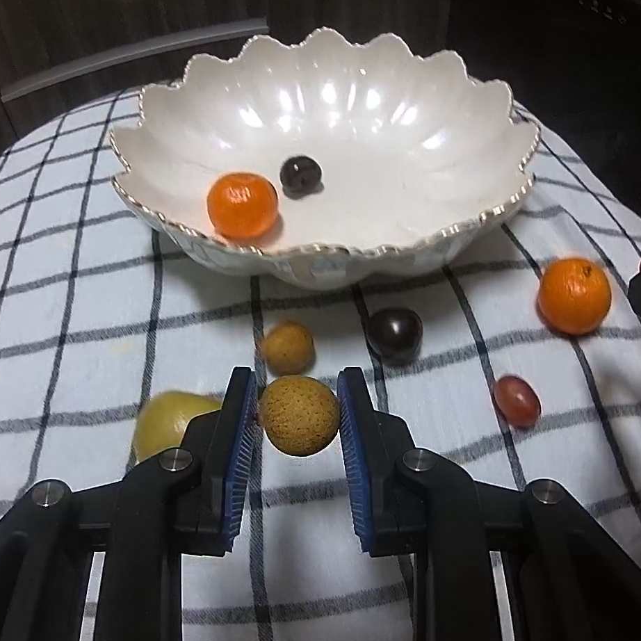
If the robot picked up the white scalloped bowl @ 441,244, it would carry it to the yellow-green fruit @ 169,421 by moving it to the left in the frame.
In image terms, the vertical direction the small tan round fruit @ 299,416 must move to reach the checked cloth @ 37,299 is up.
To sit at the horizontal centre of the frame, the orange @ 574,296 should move left.
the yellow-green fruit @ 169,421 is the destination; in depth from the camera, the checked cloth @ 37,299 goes closer
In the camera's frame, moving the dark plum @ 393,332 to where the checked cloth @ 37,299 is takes 8.8 in left, 0.4 in up and 1.8 in forward.
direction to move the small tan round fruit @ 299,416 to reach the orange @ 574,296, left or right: right
